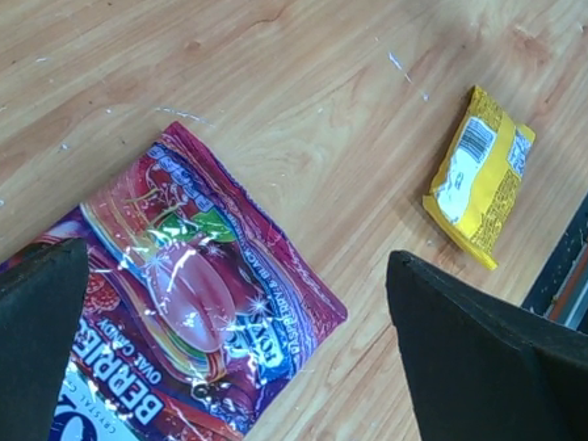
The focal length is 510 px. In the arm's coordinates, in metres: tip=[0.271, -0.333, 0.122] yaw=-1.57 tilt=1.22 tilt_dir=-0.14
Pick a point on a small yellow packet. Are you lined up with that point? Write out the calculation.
Small yellow packet: pixel (470, 201)
Going straight down, the gripper lands at: (163, 292)
Gap right in the image ≈ 0.188 m
Gap up in the image ≈ 0.069 m
Image right, in the arm's axes = (cos(yaw), sin(yaw)) = (cos(-1.57), sin(-1.57)) = (0.001, -1.000)
Image up, in the arm's axes = (-sin(yaw), cos(yaw)) = (1.000, 0.001)
Move = gap right * image right + gap up * image up = 0.188 * (0.001, -1.000) + 0.069 * (1.000, 0.001) = (0.069, -0.188) m
New position = tip + move = (0.271, -0.333) + (0.069, -0.188) = (0.340, -0.521) m
Length of the move = sqrt(0.069^2 + (-0.188)^2) = 0.200 m
Lined up (within 0.02 m)? 0.200 >= 0.02, so no
